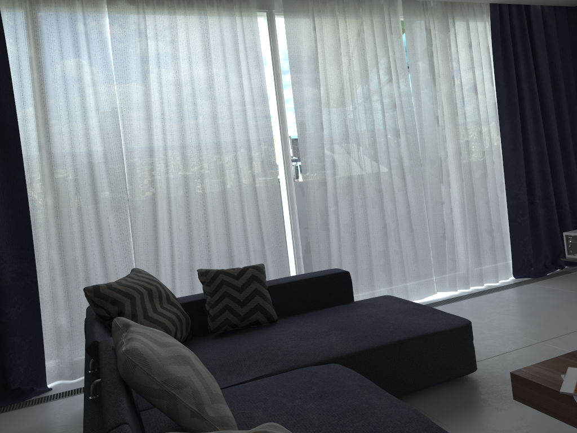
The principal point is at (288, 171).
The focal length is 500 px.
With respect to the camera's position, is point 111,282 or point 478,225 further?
point 478,225

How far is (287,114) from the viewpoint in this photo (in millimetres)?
4067

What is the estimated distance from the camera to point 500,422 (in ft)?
6.98

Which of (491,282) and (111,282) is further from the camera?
(491,282)

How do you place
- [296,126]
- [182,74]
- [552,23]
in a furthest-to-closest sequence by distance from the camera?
[552,23], [296,126], [182,74]

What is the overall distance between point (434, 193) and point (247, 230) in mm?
1707

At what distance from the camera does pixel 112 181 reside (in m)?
3.37

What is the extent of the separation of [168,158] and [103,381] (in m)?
2.20

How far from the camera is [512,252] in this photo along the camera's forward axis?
4.60 metres

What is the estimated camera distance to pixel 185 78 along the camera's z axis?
11.9 ft

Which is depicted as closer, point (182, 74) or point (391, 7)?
point (182, 74)

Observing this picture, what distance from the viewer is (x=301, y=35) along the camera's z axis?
394cm

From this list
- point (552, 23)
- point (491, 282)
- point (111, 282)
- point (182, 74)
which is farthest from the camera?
point (552, 23)

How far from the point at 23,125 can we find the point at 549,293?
407 centimetres

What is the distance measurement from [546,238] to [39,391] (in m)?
4.41

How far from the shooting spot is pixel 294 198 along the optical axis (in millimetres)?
3949

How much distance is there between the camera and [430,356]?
2.47 metres

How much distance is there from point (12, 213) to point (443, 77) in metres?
3.56

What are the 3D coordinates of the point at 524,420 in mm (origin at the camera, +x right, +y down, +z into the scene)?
(1004, 1056, 2119)

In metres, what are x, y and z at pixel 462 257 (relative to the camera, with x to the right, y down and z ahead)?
(1.53, 0.75, 4.37)

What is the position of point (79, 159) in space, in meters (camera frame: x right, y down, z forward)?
(-1.40, -0.09, 3.32)

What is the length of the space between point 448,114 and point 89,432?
3.79 metres

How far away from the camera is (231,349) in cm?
243
